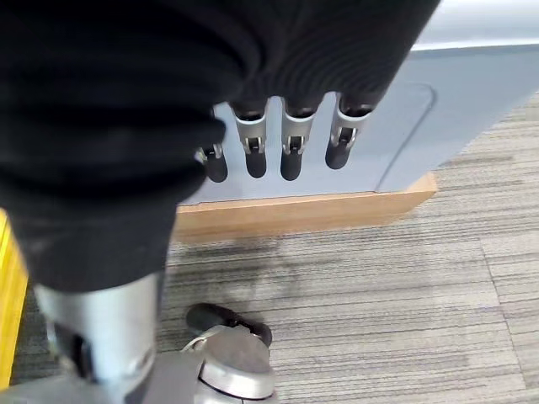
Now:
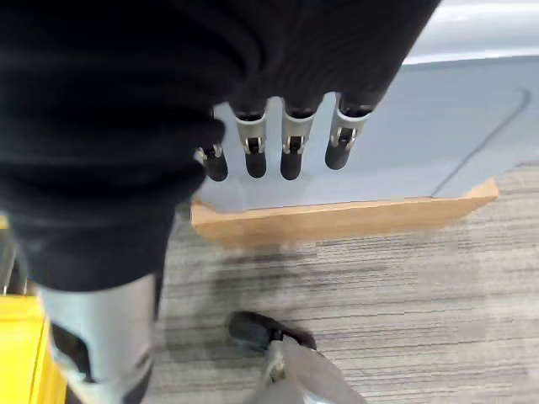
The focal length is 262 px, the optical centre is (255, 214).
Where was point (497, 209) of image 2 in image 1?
[447, 205]
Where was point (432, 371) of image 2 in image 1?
[380, 357]
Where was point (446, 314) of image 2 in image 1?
[395, 303]
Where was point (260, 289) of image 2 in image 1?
[221, 282]
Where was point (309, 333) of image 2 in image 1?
[265, 324]
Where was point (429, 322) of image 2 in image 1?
[379, 311]
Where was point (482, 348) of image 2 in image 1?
[426, 336]
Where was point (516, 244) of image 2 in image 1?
[463, 238]
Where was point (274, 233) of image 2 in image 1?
[232, 226]
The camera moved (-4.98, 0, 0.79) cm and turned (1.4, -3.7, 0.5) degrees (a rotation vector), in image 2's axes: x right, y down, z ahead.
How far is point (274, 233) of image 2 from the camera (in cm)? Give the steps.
In image 1: (232, 226)
Lens distortion: small
Corrected for the turn = (232, 226) rotated by (-1.4, 3.7, -0.5) degrees = (249, 232)
Disparity in x = 249 - 274 = -25 px
Pixels from centre = 249 - 255 = -6 px
Depth = (focal length * move right - pixels from centre * move ahead) / disparity = (262 * (-4.98) - (-6) * 0.79) / (-25) = (-1304.76 - (-4.74)) / (-25) = -1300.02 / (-25) = 52.0 cm
